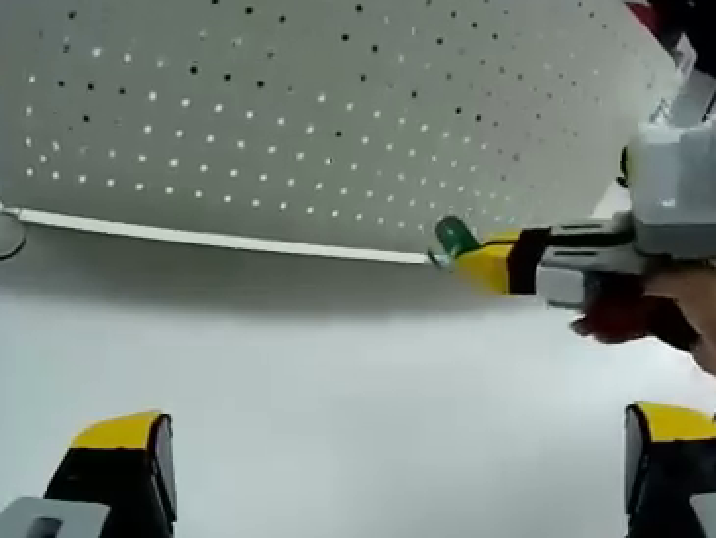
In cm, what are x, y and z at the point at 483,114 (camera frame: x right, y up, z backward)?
(11.9, 14.6, -36.5)

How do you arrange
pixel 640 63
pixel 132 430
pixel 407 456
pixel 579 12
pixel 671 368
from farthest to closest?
1. pixel 671 368
2. pixel 640 63
3. pixel 579 12
4. pixel 407 456
5. pixel 132 430

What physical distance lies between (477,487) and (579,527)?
10.0cm

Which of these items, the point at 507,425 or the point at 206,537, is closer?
the point at 206,537

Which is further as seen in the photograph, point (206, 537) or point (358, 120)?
point (358, 120)

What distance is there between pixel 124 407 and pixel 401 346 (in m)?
0.231

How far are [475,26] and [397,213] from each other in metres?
0.198

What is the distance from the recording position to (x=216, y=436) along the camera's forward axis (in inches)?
9.21

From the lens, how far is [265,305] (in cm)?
33.9

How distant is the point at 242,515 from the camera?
0.200m

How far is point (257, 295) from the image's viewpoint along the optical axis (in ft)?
1.126

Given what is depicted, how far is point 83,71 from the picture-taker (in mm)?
226

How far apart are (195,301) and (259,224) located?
0.098m

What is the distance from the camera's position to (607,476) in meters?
0.299

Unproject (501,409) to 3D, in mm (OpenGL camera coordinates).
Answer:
(122, -126, -335)

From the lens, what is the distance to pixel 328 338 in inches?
13.25

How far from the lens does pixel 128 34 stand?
0.222 metres

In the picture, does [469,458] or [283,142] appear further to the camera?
[283,142]

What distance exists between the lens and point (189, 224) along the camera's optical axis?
346mm

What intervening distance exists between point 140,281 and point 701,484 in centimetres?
34.7

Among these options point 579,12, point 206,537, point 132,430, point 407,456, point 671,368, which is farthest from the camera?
point 671,368

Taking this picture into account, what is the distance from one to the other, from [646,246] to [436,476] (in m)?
0.203

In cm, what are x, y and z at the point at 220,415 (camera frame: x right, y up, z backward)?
(-8.9, -9.5, -24.7)
